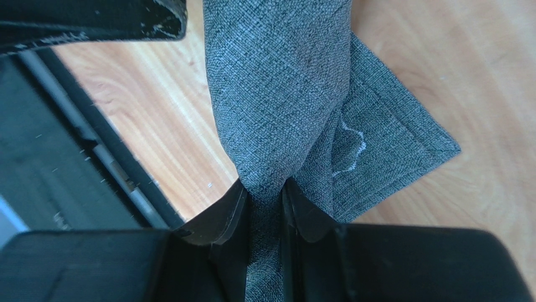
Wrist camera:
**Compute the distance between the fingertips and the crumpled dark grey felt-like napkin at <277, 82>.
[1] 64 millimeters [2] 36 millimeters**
1

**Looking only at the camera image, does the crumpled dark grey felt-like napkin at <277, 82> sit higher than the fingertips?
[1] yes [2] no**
1

